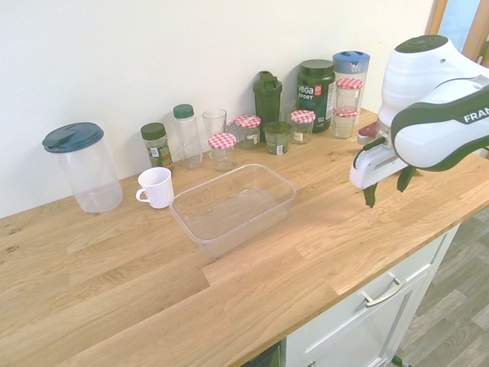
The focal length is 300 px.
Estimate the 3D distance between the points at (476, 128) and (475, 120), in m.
0.010
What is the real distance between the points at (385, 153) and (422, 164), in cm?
14.6
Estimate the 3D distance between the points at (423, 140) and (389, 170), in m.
0.211
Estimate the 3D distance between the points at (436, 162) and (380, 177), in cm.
19.9
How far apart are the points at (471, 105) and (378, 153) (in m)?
0.215
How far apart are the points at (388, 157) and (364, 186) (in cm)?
6.7
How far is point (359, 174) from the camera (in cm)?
55.0
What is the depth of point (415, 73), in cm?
43.3
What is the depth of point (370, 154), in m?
0.537
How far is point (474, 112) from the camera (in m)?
0.326
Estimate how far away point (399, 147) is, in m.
0.408
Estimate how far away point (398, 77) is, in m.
0.451
